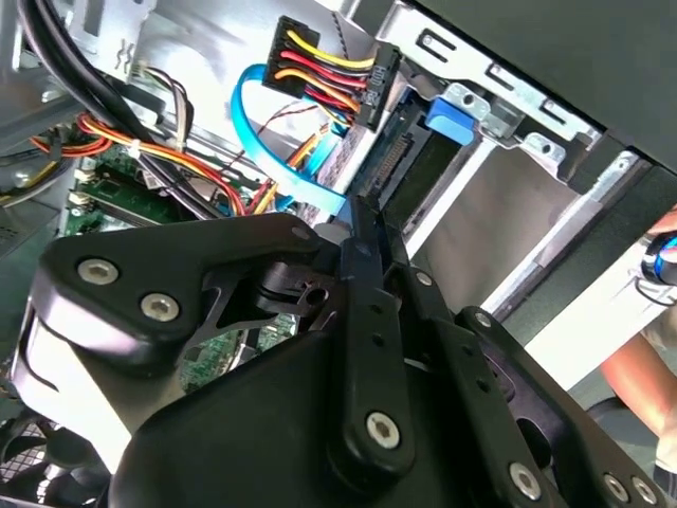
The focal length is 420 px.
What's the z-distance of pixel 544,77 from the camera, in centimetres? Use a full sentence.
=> Pixel 544,77 sits 12.4 centimetres from the camera.
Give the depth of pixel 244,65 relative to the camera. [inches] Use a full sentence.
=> The estimated depth of pixel 244,65 from the camera is 11.0 inches.
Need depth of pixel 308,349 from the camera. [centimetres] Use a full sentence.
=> The depth of pixel 308,349 is 8.4 centimetres.
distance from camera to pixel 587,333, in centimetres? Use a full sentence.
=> Pixel 587,333 sits 41.4 centimetres from the camera.
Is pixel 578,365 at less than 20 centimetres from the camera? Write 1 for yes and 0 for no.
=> 0
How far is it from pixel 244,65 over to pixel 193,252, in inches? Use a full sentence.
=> The actual distance between pixel 244,65 and pixel 193,252 is close to 9.1 inches.
